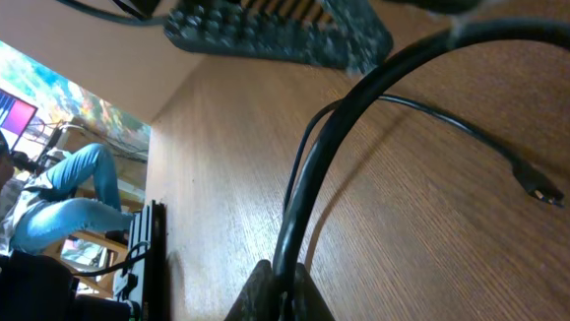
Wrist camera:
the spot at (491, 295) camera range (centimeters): 17.2
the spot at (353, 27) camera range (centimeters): 11.6
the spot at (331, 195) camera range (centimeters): 28.4
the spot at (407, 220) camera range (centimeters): 22.5
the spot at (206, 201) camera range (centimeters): 42.8
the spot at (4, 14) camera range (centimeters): 59.3
